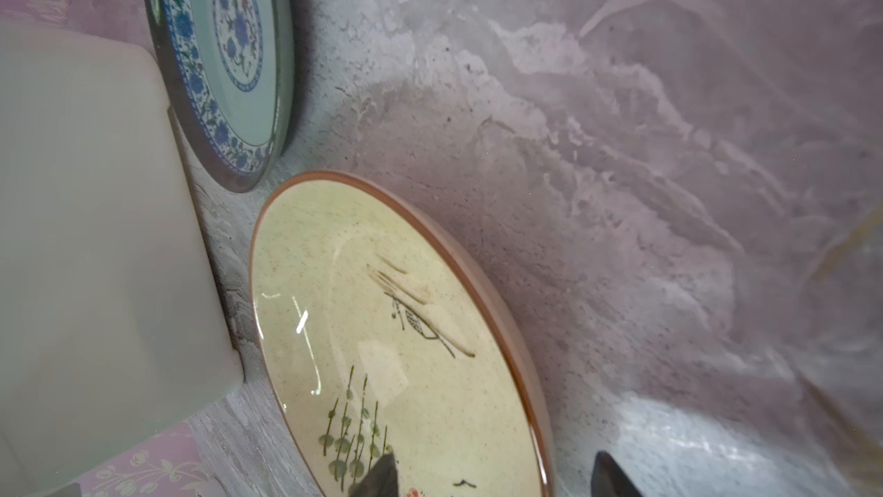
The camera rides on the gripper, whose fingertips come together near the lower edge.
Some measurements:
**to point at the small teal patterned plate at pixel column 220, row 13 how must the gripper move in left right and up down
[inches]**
left by 6.0 inches / up by 4.8 inches

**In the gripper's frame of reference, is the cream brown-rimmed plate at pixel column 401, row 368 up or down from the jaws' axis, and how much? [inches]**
down by 1.1 inches

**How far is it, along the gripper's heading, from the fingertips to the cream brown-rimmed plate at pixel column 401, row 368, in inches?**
2.8 inches

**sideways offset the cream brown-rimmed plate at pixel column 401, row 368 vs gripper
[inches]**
left by 1.7 inches

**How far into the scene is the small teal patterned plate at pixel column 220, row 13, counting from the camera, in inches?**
7.7 inches

